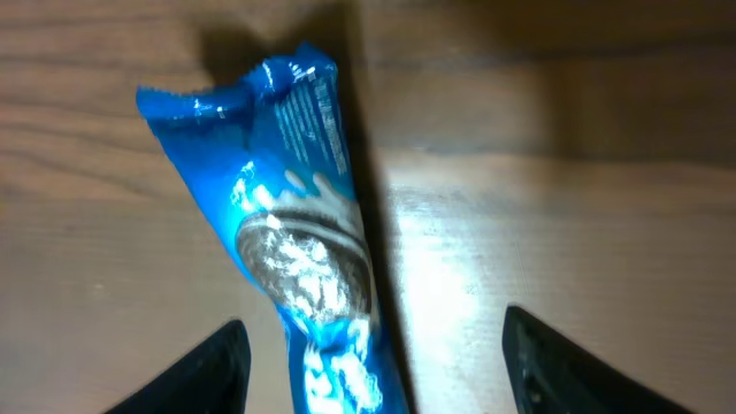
The planar move that aligns the end effector with the blue Oreo biscuit wrapper is 3.1 cm left and 4.6 cm up.
The along-axis distance from the fingertips to the blue Oreo biscuit wrapper works out to 2.8 cm.
